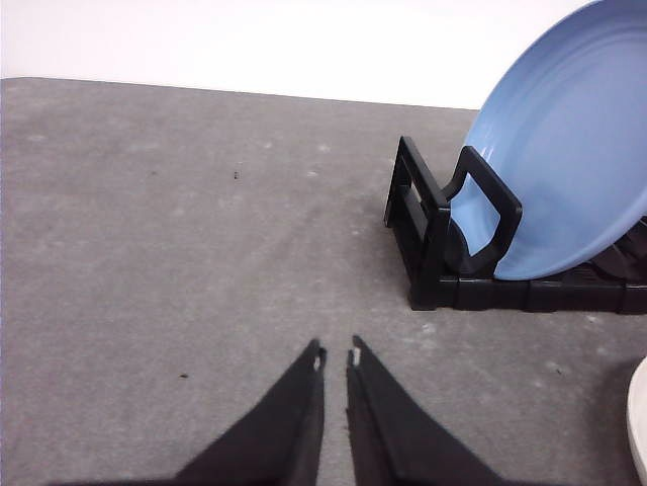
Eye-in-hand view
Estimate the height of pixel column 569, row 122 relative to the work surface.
11.1 cm
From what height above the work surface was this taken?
20.7 cm
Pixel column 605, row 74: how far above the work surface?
14.8 cm
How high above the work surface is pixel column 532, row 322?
0.0 cm
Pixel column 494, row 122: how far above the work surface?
8.7 cm
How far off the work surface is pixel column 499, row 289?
1.7 cm
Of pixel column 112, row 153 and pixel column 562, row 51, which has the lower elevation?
Pixel column 112, row 153
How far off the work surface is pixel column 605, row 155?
10.9 cm
